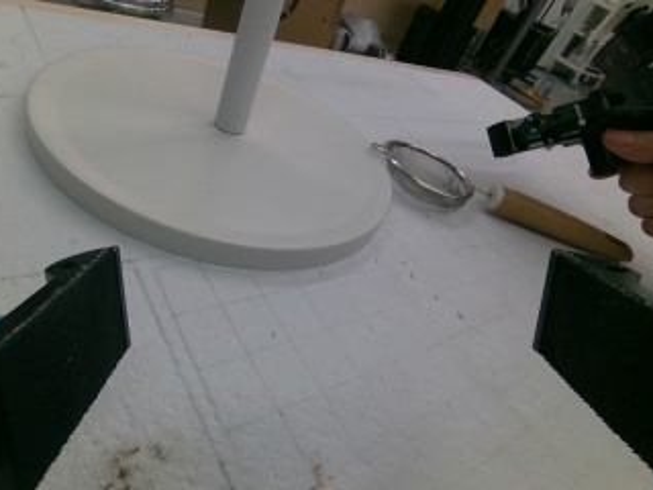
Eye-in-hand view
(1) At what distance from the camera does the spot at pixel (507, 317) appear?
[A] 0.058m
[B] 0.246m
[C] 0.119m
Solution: [B]
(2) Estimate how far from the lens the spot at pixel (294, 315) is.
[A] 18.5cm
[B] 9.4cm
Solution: [A]
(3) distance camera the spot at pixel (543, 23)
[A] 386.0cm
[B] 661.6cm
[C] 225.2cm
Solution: [A]
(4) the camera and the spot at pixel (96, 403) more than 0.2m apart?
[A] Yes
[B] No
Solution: [B]
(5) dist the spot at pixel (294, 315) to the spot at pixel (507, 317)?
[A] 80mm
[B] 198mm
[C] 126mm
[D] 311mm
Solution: [C]
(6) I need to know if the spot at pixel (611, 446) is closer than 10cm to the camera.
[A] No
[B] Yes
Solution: [A]
